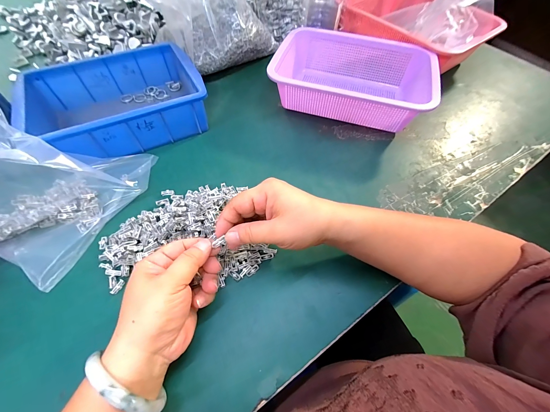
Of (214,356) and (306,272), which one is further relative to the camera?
(306,272)

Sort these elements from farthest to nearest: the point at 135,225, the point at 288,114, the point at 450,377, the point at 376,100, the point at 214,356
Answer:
the point at 288,114 > the point at 376,100 > the point at 135,225 > the point at 214,356 > the point at 450,377

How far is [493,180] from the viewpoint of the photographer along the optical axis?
0.366 m

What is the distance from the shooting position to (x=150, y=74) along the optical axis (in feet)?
1.452

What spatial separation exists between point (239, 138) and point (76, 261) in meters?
0.280

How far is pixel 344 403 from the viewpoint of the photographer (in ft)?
0.685

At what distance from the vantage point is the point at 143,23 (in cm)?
50.0

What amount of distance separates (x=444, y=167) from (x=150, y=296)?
431mm

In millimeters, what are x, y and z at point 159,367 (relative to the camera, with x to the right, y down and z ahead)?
(-91, 128, 189)

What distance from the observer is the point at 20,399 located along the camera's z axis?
0.725 ft

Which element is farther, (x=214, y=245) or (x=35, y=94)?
(x=35, y=94)

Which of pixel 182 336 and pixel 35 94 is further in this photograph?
pixel 35 94

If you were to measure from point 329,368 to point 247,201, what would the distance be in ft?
1.082

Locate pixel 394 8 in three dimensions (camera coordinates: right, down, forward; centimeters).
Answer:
(29.3, -48.6, 58.8)

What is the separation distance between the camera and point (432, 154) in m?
0.394

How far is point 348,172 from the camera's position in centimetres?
36.7

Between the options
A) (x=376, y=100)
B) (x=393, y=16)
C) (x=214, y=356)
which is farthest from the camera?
(x=393, y=16)

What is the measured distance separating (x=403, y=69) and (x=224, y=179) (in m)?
0.395

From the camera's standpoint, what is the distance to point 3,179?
30.4 centimetres

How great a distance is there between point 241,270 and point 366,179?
0.226 m

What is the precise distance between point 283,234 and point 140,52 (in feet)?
1.391

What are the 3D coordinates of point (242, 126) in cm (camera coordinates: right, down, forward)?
(-5.7, -14.1, 42.1)

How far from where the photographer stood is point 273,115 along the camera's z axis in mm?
430
